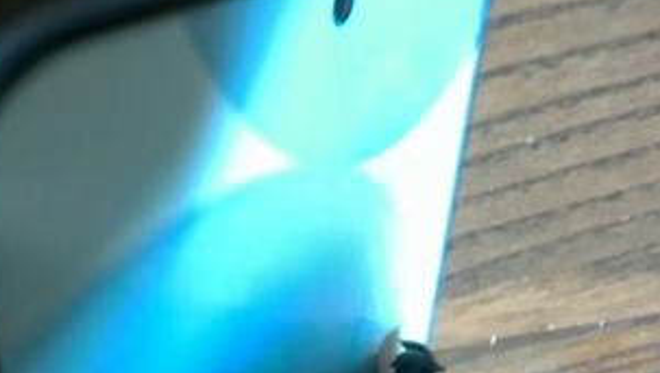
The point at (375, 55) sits 8 cm from the camera.
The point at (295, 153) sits 8 cm from the camera.
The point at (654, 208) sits 13 cm from the camera.
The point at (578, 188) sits 12 cm from the camera.
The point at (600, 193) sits 12 cm from the camera.
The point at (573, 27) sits 11 cm from the camera.
